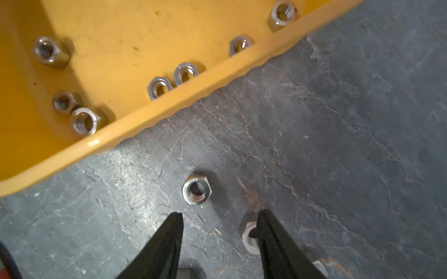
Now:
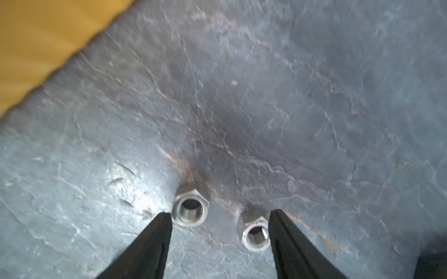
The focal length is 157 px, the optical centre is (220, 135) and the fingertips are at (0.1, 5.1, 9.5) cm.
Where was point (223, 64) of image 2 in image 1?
[300, 122]
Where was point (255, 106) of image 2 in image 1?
[321, 158]
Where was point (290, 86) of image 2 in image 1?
[352, 147]
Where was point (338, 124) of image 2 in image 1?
[392, 188]
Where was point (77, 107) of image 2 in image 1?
[185, 133]
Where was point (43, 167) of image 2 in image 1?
[148, 173]
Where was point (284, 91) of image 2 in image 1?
[347, 151]
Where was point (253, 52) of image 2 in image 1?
[324, 116]
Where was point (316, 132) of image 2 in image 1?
[372, 191]
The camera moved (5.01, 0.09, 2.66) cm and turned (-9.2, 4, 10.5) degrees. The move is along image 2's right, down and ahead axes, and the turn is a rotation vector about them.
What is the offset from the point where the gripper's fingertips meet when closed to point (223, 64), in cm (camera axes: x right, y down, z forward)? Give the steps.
Match in image 1: (300, 122)
Lens distortion: small
Corrected for the turn = (300, 122) rotated by (9.2, -4, -10.5) degrees = (283, 83)
Shift in x = 283 - 223 = 60 px
Pixels from centre = 283 - 220 = 63 px
Depth = (focal length * move right - pixels from centre * move ahead) / shift = (157 * 5.01 - 63 * 2.66) / 60 = (786.57 - 167.58) / 60 = 618.99 / 60 = 10.3 cm
Right of the camera: about 0.2 cm
Down from the camera: about -4.3 cm
Offset = (right, down, depth) - fingertips = (0.2, -4.3, 10.3) - (0.1, 5.1, 9.5) = (0.1, -9.4, 0.8) cm
Between the fingers? no
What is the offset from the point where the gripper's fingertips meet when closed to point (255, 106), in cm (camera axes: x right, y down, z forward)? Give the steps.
Match in image 1: (321, 158)
Lens distortion: small
Corrected for the turn = (321, 158) rotated by (9.2, -4, -10.5) degrees = (306, 115)
Shift in x = 306 - 255 = 51 px
Pixels from centre = 306 - 220 = 86 px
Depth = (focal length * move right - pixels from centre * move ahead) / shift = (157 * 5.01 - 86 * 2.66) / 51 = (786.57 - 228.76) / 51 = 557.81 / 51 = 10.9 cm
Right of the camera = (x - centre x) * depth / focal length = (255 - 220) * 10.9 / 157 = 2.4 cm
Down from the camera = (y - centre y) * depth / focal length = (106 - 135) * 10.9 / 157 = -2.0 cm
Offset = (right, down, depth) - fingertips = (2.4, -2.0, 10.9) - (0.1, 5.1, 9.5) = (2.3, -7.1, 1.4) cm
Between the fingers? no
